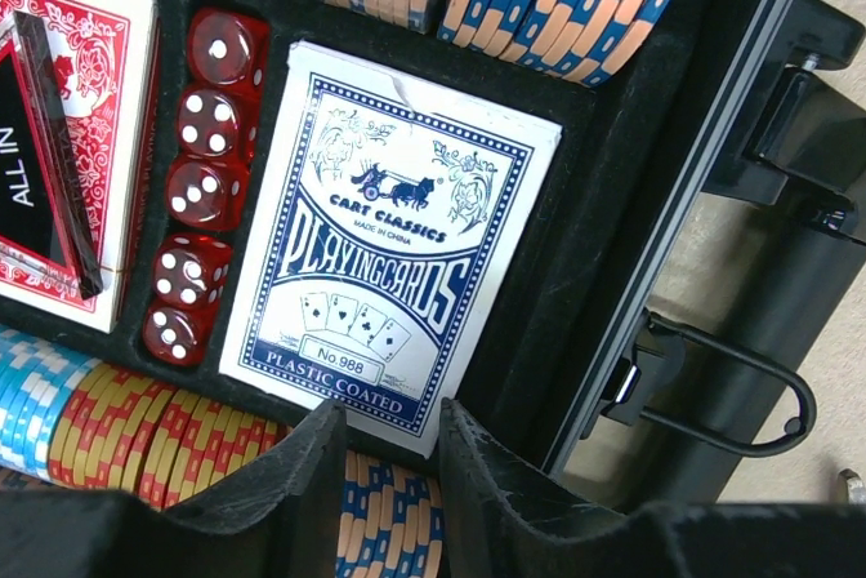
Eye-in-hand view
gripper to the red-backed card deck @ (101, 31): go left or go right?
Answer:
left
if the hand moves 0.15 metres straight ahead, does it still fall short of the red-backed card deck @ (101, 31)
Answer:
no
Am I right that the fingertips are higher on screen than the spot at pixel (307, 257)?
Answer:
no
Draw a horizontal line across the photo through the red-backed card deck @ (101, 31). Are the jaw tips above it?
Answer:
no
